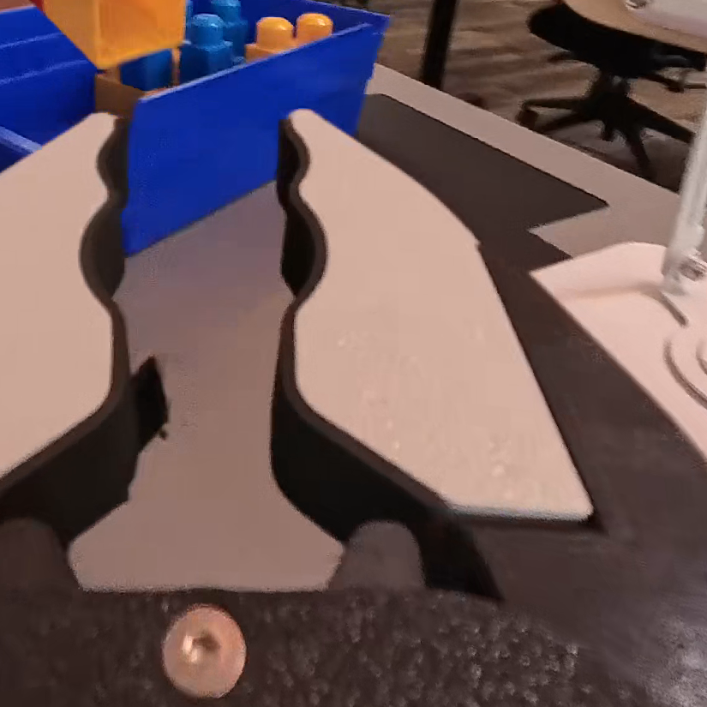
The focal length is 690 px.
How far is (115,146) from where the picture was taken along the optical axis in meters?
0.108

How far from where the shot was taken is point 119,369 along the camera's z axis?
0.246 feet

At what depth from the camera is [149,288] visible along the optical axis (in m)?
0.368

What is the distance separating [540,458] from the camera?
0.253 feet

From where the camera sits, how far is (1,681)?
0.052 meters

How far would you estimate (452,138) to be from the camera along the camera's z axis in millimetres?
594

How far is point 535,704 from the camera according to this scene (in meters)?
0.059

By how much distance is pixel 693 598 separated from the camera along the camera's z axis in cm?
7.1
